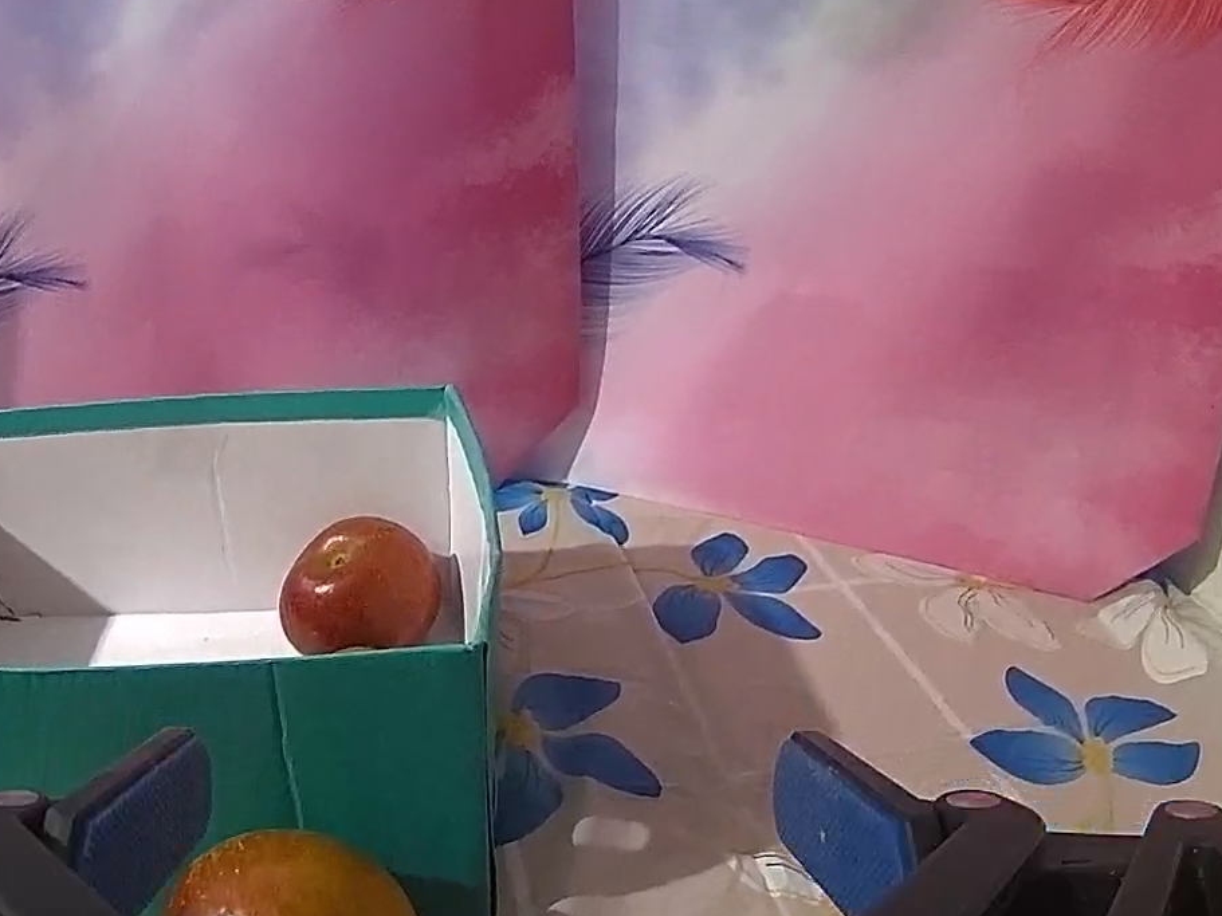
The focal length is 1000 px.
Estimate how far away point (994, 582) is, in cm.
47.9
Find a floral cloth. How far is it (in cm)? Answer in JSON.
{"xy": [664, 649], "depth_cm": 43.8}
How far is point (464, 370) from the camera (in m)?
0.550
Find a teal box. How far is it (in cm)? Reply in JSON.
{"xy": [54, 589], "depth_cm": 45.7}
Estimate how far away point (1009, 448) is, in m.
0.460
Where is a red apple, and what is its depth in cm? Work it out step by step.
Position in the image: (366, 582)
Edges: (281, 590), (439, 577)
Apparent size = sqrt((439 - 281)**2 + (590 - 577)**2) = 159 px
True size ~ 6.7 cm
Distance from the camera = focal length * true size / apparent size = 1000 * 6.7 / 159 = 42.1 cm
